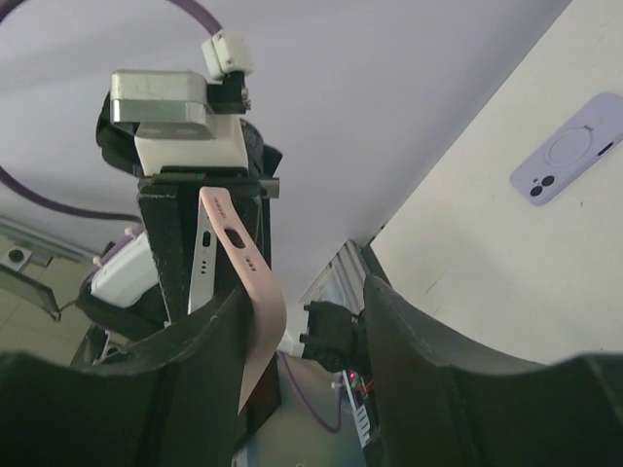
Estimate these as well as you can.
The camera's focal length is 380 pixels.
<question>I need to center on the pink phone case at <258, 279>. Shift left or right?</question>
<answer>That's left.</answer>
